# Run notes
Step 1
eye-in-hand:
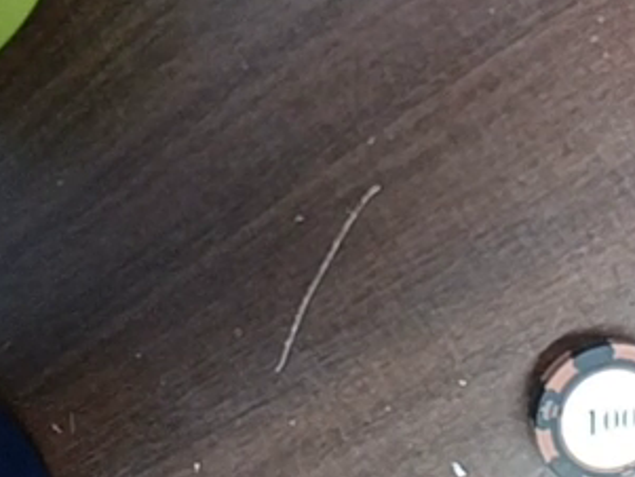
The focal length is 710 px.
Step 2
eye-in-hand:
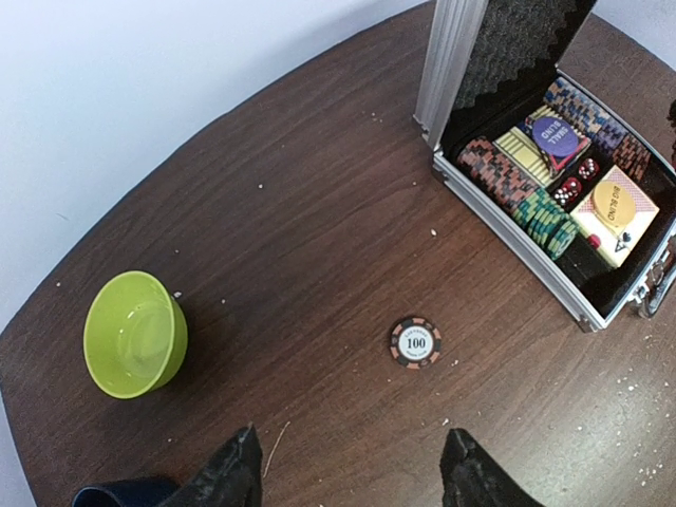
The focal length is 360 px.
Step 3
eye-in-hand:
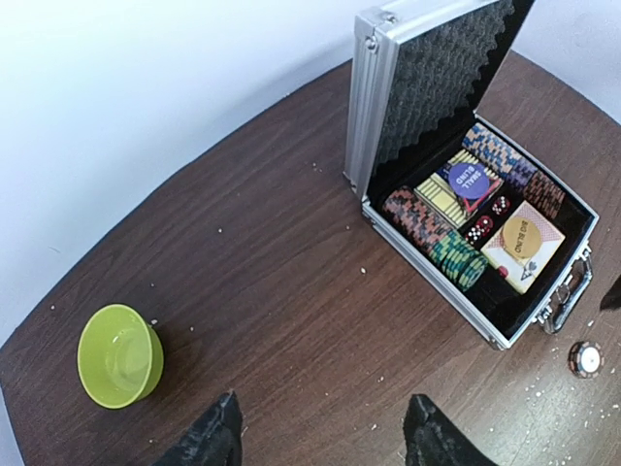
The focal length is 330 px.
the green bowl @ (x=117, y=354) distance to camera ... 32.3 cm
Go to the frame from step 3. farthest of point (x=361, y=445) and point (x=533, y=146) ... point (x=533, y=146)
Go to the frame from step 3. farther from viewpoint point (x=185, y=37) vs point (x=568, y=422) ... point (x=185, y=37)
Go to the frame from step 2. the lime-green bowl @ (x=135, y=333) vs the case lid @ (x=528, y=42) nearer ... the case lid
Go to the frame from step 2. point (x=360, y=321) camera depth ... 29.0 cm
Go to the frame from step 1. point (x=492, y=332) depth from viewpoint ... 17.6 cm
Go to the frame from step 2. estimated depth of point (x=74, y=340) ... 32.9 cm
